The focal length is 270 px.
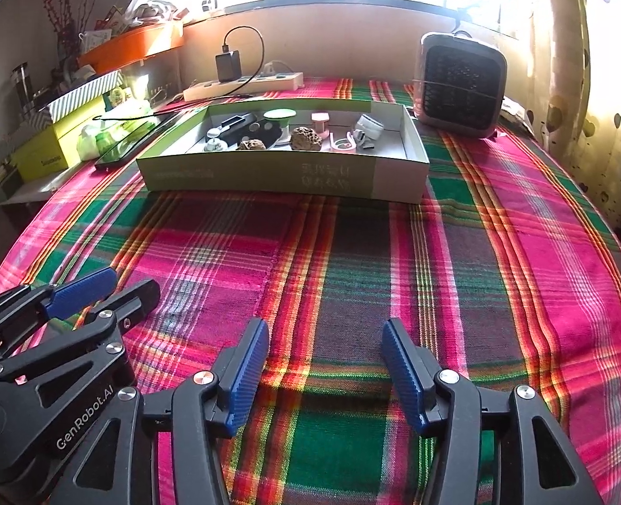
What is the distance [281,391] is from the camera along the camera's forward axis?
0.341 feet

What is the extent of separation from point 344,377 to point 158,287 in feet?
0.370

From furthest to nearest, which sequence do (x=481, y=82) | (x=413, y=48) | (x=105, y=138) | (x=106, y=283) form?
(x=413, y=48) → (x=105, y=138) → (x=481, y=82) → (x=106, y=283)

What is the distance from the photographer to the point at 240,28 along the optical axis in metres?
0.485

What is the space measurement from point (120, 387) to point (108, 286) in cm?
9.3

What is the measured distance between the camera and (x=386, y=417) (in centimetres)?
9.5

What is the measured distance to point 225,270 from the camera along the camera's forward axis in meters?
0.155

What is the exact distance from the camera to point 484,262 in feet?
0.492

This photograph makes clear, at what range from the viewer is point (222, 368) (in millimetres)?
81

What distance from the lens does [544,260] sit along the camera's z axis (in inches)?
5.74

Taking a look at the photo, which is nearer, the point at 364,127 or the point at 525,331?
the point at 525,331

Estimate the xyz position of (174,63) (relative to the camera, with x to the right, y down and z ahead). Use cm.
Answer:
(-36.1, -48.9, 51.8)

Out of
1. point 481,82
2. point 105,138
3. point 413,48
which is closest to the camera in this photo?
point 481,82

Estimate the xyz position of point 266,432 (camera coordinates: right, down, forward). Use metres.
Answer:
(-0.019, 0.074, 0.094)

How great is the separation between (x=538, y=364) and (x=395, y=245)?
0.376 ft

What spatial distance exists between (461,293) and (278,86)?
0.475 m

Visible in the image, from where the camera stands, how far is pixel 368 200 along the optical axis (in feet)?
0.638

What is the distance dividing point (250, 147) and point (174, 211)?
0.266 feet

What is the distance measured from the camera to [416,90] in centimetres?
28.5

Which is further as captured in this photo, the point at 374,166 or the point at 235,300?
the point at 374,166

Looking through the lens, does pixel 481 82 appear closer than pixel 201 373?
No

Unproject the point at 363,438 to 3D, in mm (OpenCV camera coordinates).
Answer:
(20, 75, 90)

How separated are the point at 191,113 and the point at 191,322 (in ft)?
1.334
